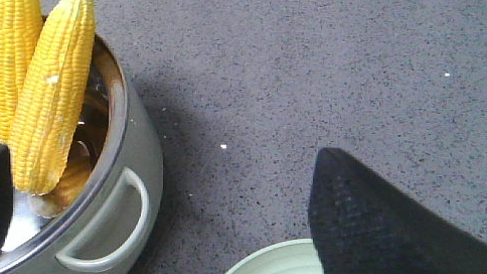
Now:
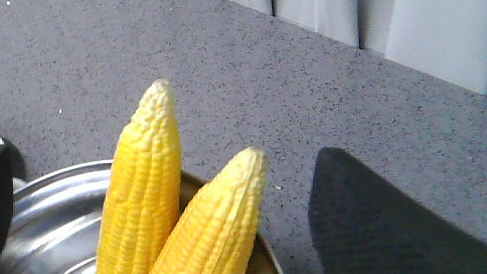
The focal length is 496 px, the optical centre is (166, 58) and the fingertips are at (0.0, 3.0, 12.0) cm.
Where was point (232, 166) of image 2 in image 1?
out of view
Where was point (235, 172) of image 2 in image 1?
out of view
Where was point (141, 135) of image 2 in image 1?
out of view
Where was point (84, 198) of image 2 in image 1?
out of view
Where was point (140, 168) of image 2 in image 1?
[7, 3]
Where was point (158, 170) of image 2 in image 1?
[20, 2]
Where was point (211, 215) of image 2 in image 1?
[60, 19]
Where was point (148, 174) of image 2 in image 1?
[14, 6]
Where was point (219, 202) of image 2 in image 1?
[64, 11]
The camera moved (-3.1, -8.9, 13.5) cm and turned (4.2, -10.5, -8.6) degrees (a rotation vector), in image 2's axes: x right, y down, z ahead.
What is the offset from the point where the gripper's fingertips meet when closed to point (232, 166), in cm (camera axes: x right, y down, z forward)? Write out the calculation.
Same point in image 1: out of view, so can't triangulate
Estimated depth: about 26.4 cm
Right of the camera = (x - centre x) * depth / focal length = (232 - 166) * 26.4 / 496 = 3.5 cm
Down from the camera = (y - centre y) * depth / focal length = (166 - 58) * 26.4 / 496 = 5.7 cm
Offset = (right, down, depth) - fingertips = (3.5, 5.7, 26.4) - (0.0, 3.0, 12.0) = (3.5, 2.7, 14.4) cm
Would the fingertips close on that exact spot? no
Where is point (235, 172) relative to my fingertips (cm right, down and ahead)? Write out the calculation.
Same point in image 1: out of view, so can't triangulate
Estimated depth: about 26.2 cm
Right of the camera = (x - centre x) * depth / focal length = (235 - 166) * 26.2 / 496 = 3.6 cm
Down from the camera = (y - centre y) * depth / focal length = (172 - 58) * 26.2 / 496 = 6.0 cm
Offset = (right, down, depth) - fingertips = (3.6, 6.0, 26.2) - (0.0, 3.0, 12.0) = (3.6, 3.0, 14.2) cm
Would the fingertips close on that exact spot? no
